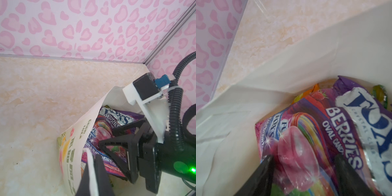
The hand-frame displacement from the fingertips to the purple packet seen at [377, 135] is 57 millimeters right, 25 millimeters up and 2 millimeters forward.
